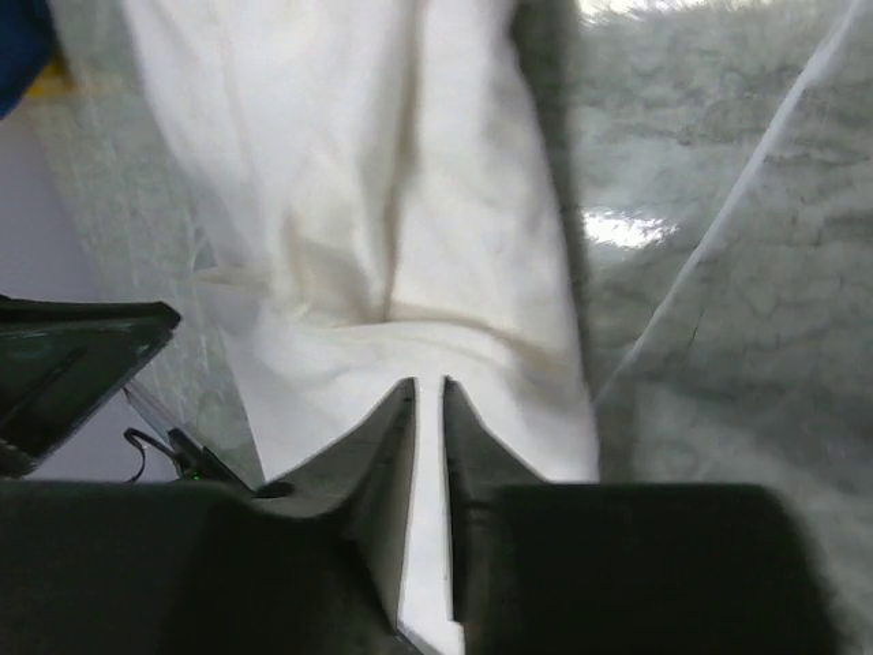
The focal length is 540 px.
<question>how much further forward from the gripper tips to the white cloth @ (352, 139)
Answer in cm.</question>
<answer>6.8 centimetres more.</answer>
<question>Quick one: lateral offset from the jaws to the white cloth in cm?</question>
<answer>It comes to 2.5 centimetres left.</answer>
